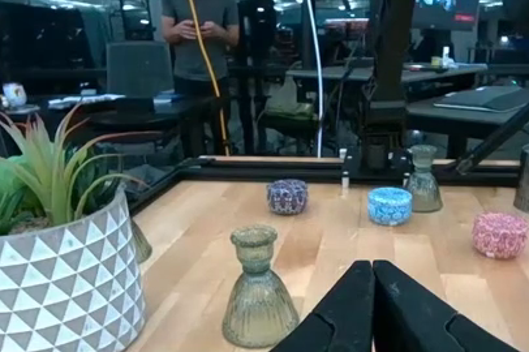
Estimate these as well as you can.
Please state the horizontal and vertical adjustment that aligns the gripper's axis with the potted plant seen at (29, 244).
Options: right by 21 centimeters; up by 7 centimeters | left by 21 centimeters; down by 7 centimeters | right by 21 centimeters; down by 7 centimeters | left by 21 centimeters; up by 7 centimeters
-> left by 21 centimeters; down by 7 centimeters
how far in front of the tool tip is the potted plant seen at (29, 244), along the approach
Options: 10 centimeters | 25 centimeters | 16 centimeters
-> 16 centimeters
